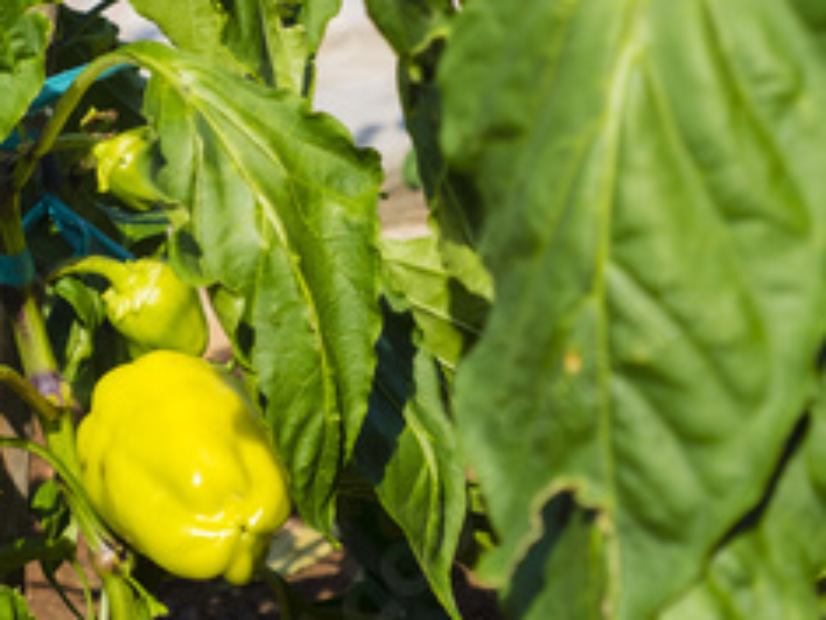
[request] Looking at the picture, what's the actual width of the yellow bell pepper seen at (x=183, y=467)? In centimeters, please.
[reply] approx. 6.6 cm
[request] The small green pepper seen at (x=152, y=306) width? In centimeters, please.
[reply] approx. 2.9 cm
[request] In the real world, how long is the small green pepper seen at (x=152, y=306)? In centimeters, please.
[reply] approx. 5.4 cm
